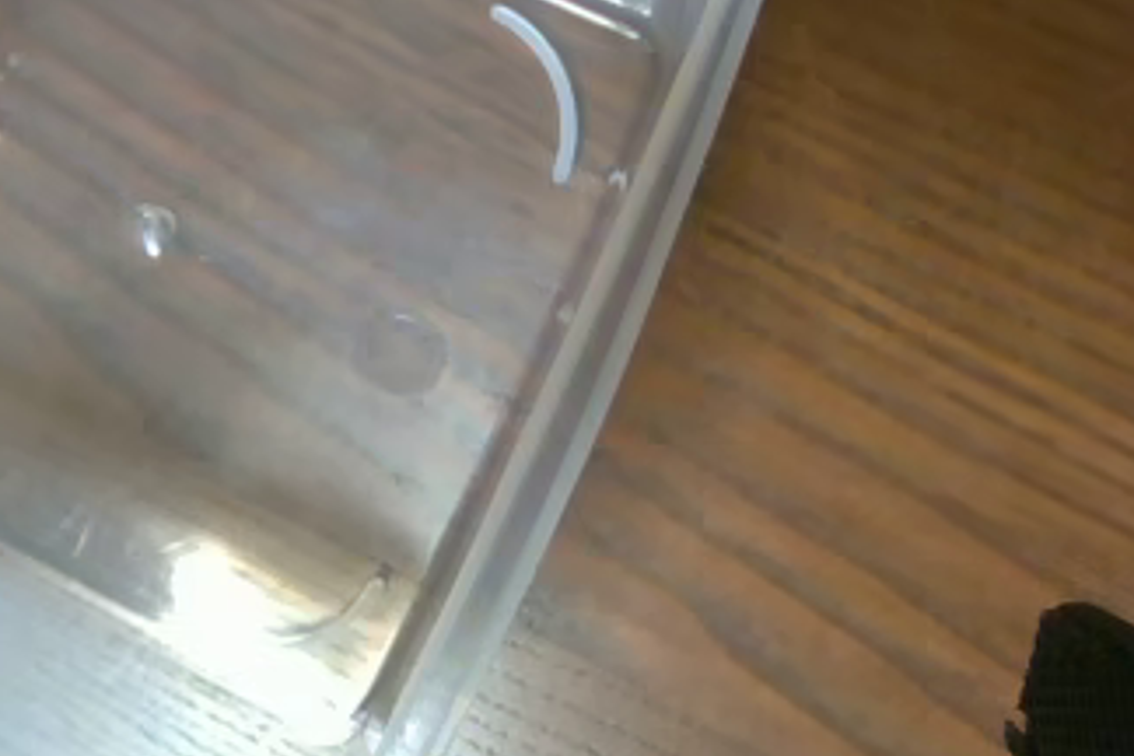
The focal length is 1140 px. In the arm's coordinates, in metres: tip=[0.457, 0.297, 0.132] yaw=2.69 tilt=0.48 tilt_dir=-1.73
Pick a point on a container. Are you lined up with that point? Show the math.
Container: at (47, 47)
Spot straight below the gripper: (573, 478)
Error right in the picture ≈ -0.117 m
Error up in the picture ≈ 0.091 m
Picture right, in the arm's axes = (cos(yaw), sin(yaw)) = (cos(2.69), sin(2.69)) = (-0.900, 0.436)
Picture up, in the arm's axes = (-sin(yaw), cos(yaw)) = (-0.436, -0.900)
Move = error right × picture right + error up × picture up = -0.117 × (-0.900, 0.436) + 0.091 × (-0.436, -0.900) = (0.066, -0.133) m
Goal = tip + move = (0.457, 0.297) + (0.066, -0.133) = (0.523, 0.164) m
Distance to move = √(0.066² + (-0.133)²) = 0.148 m
Lined up (within 0.02 m)? 0.148 ≥ 0.02, so no
